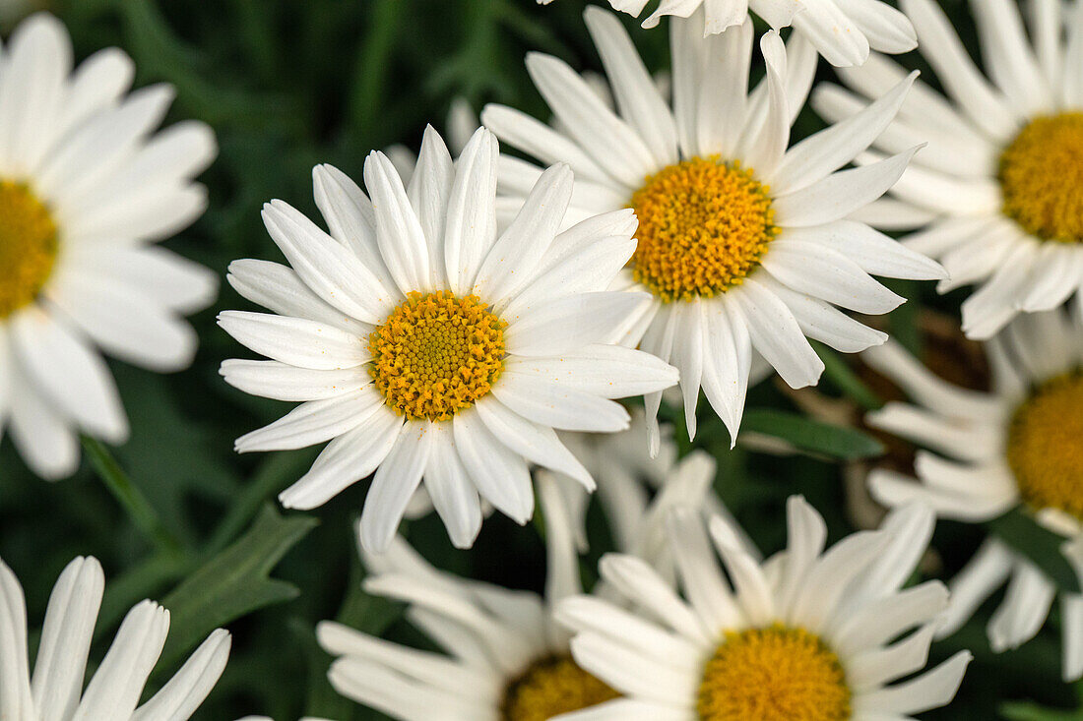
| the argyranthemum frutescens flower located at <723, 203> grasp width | 1.8 inches |
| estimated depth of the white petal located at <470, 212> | 6.3 inches |
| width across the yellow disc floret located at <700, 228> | 0.6 inches |
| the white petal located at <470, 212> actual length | 0.7 inches |
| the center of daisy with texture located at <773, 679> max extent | 0.6 inches |
